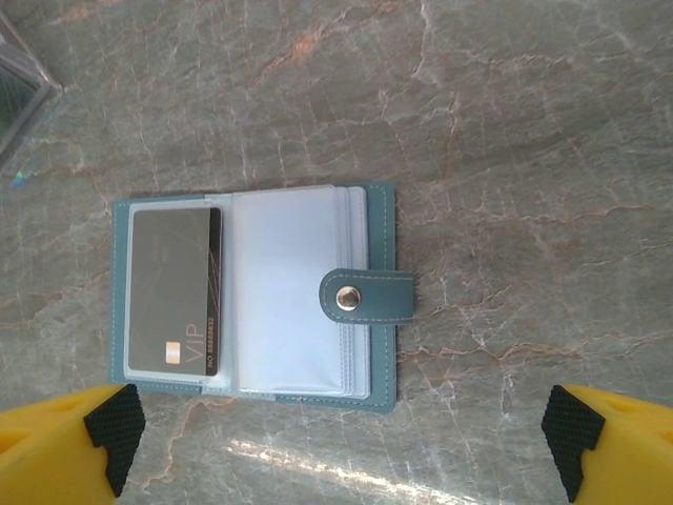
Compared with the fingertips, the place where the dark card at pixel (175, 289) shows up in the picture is higher.
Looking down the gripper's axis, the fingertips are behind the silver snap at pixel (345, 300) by 3 inches.
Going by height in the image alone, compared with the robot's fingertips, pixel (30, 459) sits lower.
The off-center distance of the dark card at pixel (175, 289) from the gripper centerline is 3 inches to the left.
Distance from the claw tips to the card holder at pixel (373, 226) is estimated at 4 inches.
